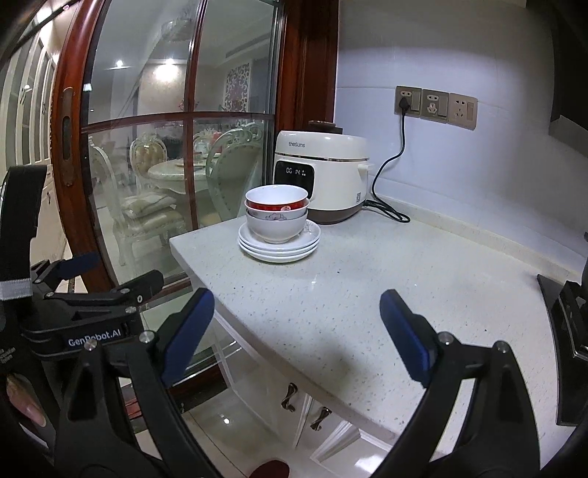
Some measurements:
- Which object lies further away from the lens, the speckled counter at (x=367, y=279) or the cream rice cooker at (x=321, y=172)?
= cream rice cooker
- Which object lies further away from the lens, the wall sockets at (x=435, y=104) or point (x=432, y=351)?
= wall sockets at (x=435, y=104)
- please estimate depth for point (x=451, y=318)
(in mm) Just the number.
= 243
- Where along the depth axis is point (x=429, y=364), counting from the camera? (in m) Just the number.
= 0.063
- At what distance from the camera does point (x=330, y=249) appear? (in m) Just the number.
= 0.412
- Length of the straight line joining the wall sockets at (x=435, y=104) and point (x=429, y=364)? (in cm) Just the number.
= 64.5
